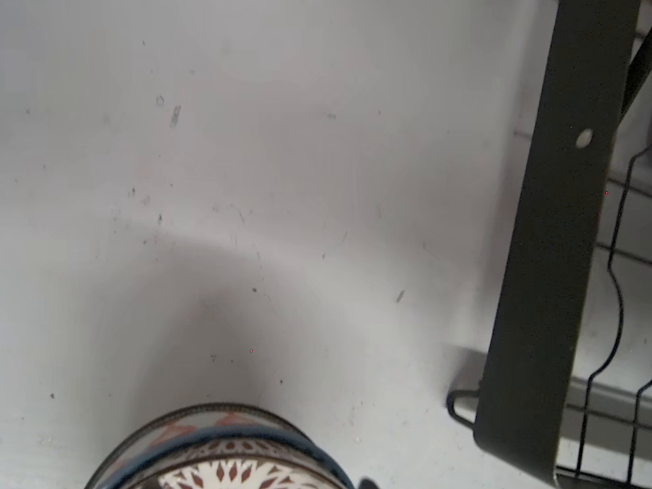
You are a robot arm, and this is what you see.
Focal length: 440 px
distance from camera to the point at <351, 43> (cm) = 26.6
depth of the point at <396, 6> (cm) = 27.8
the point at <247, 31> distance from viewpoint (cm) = 24.4
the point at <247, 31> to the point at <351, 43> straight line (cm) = 6.2
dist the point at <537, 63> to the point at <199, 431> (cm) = 29.4
